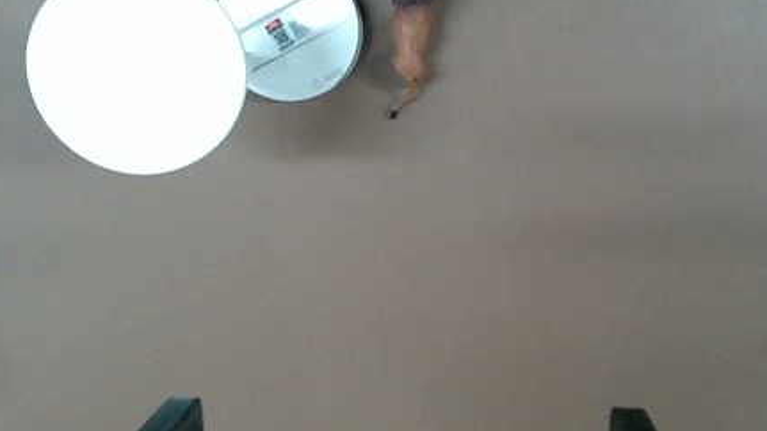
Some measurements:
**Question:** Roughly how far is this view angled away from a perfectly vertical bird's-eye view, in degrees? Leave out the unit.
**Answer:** 15

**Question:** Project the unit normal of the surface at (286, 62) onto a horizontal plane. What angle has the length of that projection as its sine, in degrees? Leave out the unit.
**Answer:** 20

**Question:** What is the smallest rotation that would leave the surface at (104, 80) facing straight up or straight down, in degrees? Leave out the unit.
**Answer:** 4

